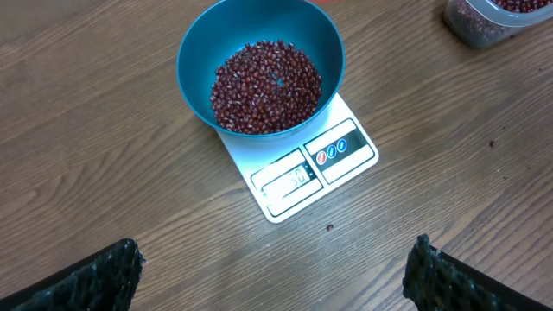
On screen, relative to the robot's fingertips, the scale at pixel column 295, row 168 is higher.
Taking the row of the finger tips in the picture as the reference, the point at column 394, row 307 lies below it.
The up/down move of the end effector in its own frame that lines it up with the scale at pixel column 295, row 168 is 3 inches down.
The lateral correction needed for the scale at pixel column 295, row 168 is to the right.
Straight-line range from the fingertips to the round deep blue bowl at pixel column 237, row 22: 12 inches.
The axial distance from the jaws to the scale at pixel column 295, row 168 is 9 inches.
